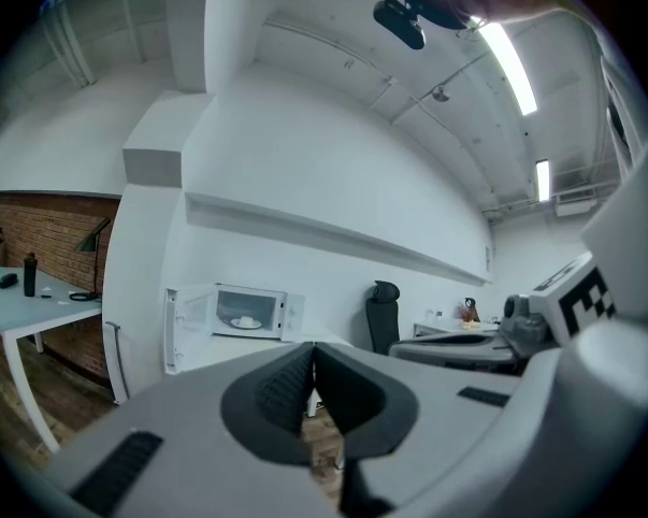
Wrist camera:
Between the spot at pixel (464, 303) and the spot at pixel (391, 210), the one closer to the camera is the spot at pixel (391, 210).
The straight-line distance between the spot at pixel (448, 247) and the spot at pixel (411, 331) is 1.16 metres.
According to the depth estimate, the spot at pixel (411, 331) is 1.55 metres from the camera.
